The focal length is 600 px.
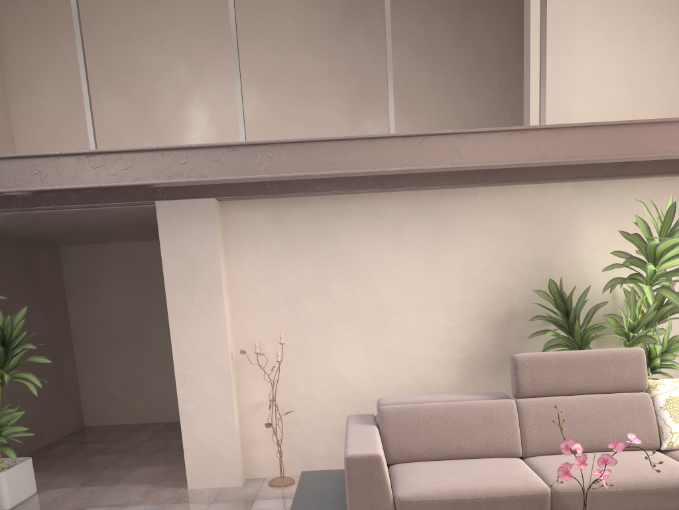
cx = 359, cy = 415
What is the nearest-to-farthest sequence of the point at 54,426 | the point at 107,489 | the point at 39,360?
the point at 39,360 → the point at 107,489 → the point at 54,426

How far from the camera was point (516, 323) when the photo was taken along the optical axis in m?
4.39

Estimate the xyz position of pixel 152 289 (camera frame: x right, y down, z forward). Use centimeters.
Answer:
(-231, -140, 668)

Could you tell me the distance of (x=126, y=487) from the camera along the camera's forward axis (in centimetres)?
457

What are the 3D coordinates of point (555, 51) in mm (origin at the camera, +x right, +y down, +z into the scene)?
(1343, -2492, 4117)

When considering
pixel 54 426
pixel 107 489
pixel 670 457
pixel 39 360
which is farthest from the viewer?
pixel 54 426

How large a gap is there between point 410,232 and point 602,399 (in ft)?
5.81

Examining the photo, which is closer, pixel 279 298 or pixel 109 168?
pixel 109 168

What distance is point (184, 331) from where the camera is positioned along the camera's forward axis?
421 cm

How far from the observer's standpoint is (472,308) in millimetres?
4368

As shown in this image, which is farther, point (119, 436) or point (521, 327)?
point (119, 436)

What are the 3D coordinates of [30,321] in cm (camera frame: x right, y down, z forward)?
(-326, -94, 595)

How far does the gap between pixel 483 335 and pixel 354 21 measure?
3.46 m

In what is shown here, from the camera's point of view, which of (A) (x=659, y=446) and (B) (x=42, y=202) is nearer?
(A) (x=659, y=446)

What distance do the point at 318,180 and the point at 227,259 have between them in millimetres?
844

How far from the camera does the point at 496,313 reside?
437 cm

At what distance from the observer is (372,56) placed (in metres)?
5.69

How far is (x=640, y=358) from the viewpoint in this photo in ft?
11.6

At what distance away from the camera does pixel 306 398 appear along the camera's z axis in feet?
14.7

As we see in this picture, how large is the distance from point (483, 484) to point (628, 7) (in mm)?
3495

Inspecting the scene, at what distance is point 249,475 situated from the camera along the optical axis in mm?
4612

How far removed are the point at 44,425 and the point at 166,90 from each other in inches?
137

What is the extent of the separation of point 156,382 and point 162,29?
3505 millimetres
